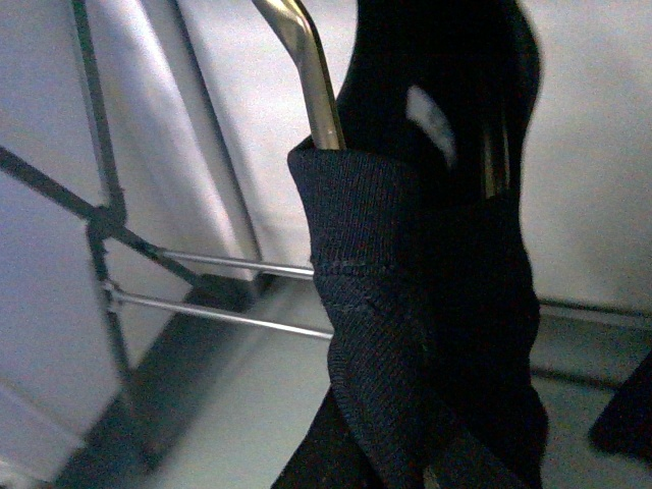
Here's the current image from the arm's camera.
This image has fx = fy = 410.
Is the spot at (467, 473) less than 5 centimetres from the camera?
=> no
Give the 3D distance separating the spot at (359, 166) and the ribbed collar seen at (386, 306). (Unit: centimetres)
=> Best guess: 2.6 centimetres.
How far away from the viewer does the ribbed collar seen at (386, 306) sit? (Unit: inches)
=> Somewhere near 2.7 inches.
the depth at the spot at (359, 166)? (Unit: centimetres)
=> The depth is 7.4 centimetres.
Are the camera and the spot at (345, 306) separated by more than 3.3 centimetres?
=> yes
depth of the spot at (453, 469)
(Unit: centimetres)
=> Estimated at 6.1 centimetres.
